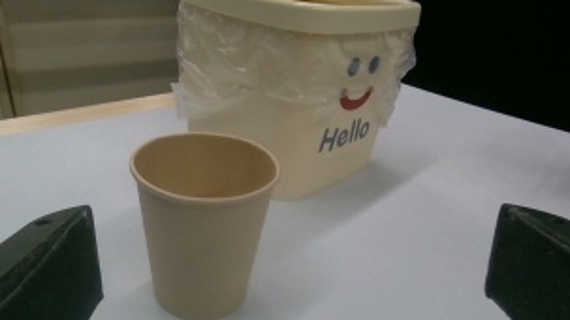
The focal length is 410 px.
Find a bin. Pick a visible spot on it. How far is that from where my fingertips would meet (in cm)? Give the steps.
Where the fingertips would meet: at (287, 221), depth: about 11.4 cm
Bin: at (298, 53), depth: about 26.5 cm
Forward = object depth - fingertip depth = 26.5 - 11.4 = 15.1 cm
Right of the fingertips: about 2.0 cm
Down from the fingertips: about -9.9 cm
Total distance = sqrt(forward^2 + right^2 + down^2) = sqrt(15.1^2 + 2.0^2 + (-9.9)^2) = 18.2 cm
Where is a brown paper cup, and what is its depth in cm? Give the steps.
Position in the image: (205, 174)
Edge pixels: (204, 134), (204, 319)
Apparent size = 319 - 134 = 185 px
True size: about 10.1 cm
Depth = focal length * true size / apparent size = 410 * 10.1 / 185 = 22.4 cm
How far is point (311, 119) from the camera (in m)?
0.294
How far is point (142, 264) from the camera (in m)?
0.251
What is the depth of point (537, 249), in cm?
7.5
